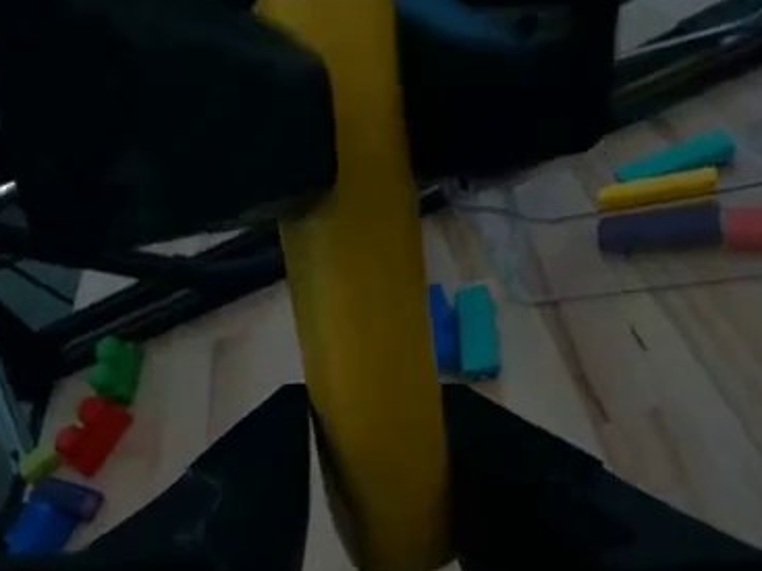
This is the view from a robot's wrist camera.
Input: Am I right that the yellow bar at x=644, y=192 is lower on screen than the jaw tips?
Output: No.
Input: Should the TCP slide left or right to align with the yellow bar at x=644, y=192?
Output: Right, judging by the image.
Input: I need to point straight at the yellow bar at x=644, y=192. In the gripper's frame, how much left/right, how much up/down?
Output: Move the gripper 0.223m to the right and 0.042m down.
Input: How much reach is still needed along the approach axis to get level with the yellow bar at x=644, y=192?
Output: Estimated 0.373m.
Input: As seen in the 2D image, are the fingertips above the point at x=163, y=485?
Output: Yes.
